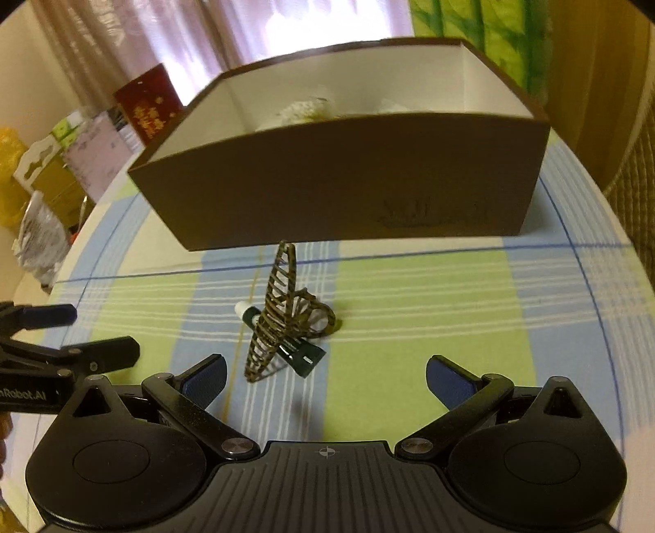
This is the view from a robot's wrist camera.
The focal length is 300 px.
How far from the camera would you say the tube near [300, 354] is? 22.0 cm
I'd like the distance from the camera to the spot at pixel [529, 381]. 17.2 cm
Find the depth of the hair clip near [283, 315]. 20.2 cm
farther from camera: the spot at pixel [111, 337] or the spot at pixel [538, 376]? the spot at pixel [111, 337]
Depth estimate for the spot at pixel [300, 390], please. 21.0 cm
